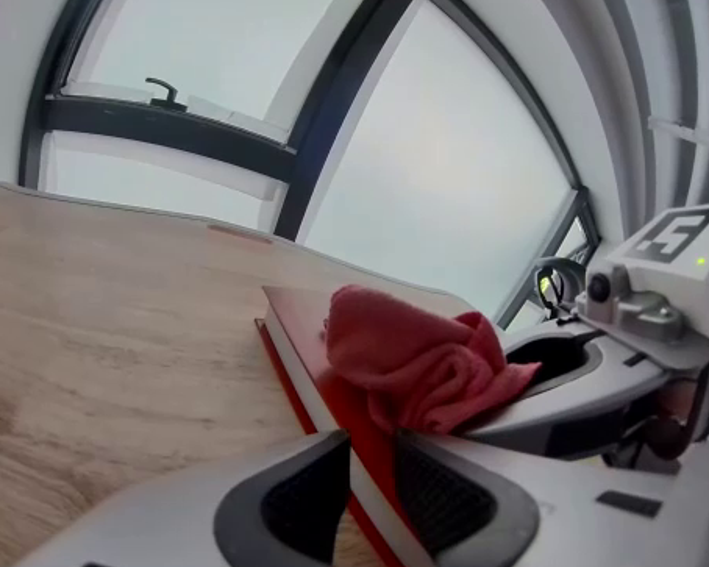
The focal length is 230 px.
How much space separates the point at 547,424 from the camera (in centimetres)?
6.5

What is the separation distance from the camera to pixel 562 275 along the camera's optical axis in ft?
1.776

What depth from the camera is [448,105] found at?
2.659 ft

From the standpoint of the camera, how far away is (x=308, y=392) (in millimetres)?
129

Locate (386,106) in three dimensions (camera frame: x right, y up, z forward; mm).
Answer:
(106, 638, 758)

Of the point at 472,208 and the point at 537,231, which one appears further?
the point at 537,231

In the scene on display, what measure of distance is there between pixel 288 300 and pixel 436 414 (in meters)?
0.145

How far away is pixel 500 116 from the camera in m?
0.888

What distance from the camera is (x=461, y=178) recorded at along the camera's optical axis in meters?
0.975

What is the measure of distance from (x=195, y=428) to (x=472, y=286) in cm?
145.2

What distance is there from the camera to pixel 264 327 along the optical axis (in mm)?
202

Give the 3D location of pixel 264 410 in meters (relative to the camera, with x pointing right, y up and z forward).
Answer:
(-0.057, -0.077, 0.130)

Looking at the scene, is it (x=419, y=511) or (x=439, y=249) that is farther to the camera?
(x=439, y=249)

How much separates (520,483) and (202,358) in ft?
0.601

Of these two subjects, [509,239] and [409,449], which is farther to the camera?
[509,239]

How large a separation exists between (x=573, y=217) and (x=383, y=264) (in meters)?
1.521

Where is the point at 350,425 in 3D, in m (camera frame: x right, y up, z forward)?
(-0.003, -0.069, 0.103)

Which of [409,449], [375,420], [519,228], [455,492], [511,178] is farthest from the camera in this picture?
[519,228]

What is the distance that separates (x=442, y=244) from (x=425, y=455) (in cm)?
114.1

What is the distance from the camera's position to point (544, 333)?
0.126 m

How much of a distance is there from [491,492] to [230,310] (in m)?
0.227

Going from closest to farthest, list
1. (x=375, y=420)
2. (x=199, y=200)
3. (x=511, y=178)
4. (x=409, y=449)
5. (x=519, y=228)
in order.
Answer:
1. (x=409, y=449)
2. (x=375, y=420)
3. (x=199, y=200)
4. (x=511, y=178)
5. (x=519, y=228)

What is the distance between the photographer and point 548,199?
122.8 centimetres
